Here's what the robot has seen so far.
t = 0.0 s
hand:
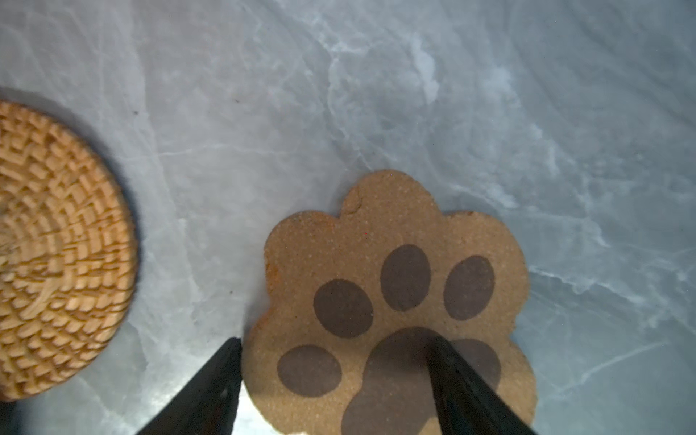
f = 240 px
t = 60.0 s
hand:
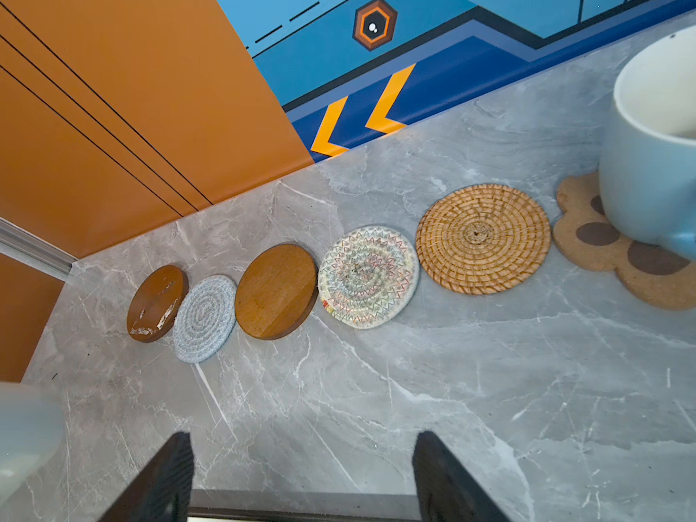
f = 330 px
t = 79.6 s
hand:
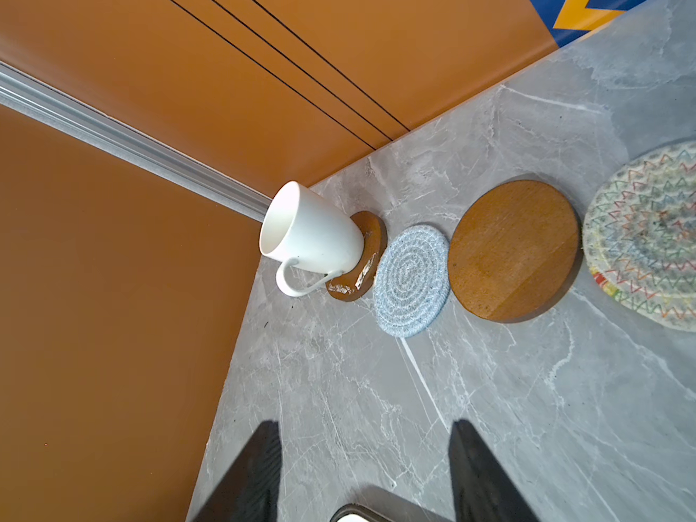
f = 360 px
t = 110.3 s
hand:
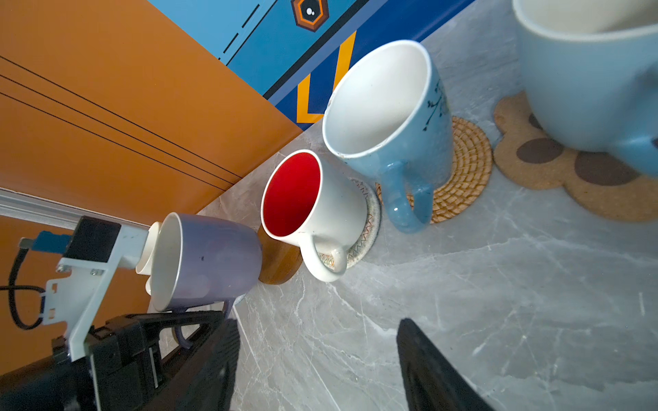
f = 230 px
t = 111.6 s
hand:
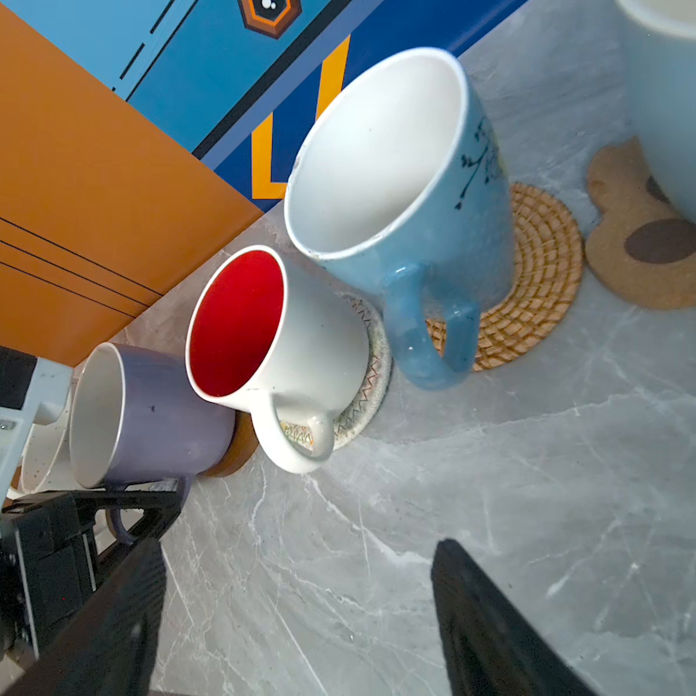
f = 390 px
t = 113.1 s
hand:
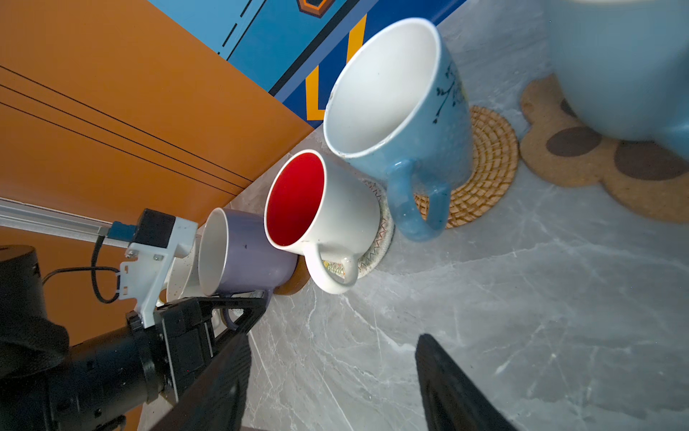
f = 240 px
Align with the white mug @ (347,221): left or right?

right

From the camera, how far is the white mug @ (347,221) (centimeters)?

20.0cm

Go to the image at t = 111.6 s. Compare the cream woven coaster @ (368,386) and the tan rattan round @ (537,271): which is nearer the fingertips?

the cream woven coaster

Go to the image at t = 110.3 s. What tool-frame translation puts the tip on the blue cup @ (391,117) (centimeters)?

right by 6.5cm; up by 5.6cm; forward by 15.1cm

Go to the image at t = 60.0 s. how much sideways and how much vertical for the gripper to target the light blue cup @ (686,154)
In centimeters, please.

right by 18.3cm; up by 5.9cm

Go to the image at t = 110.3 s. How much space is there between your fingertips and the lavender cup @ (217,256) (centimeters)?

16.6cm

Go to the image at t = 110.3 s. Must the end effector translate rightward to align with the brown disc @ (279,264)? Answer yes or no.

no

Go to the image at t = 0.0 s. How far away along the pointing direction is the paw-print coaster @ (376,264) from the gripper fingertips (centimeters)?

1.3cm

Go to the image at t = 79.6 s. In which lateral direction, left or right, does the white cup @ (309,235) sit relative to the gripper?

left

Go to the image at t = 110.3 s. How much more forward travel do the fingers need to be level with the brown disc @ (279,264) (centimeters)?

17.8cm

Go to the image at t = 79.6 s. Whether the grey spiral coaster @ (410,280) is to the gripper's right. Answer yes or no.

yes

